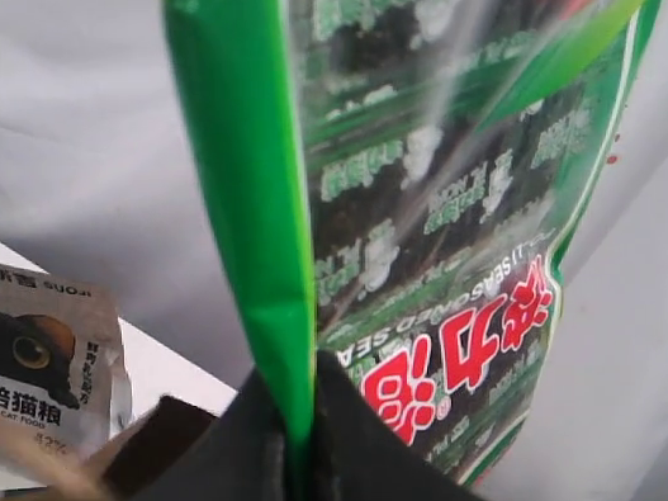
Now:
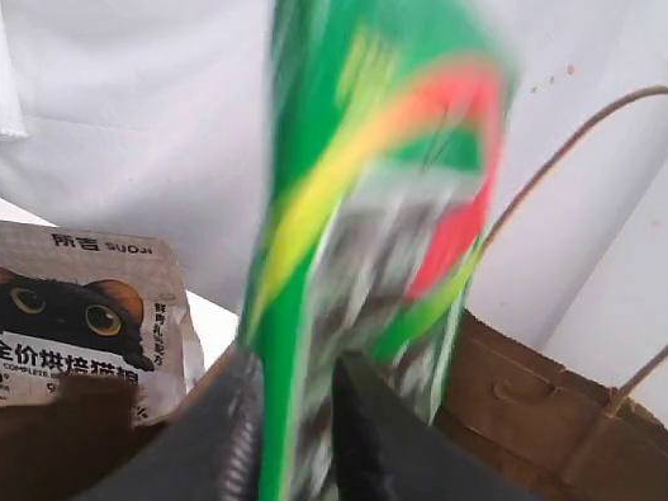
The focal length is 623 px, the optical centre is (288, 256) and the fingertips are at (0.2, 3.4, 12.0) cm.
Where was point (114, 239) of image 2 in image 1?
[53, 279]
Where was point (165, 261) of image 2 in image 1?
[103, 305]
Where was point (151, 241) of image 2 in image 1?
[90, 286]
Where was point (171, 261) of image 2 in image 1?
[109, 306]
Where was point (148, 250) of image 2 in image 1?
[87, 293]
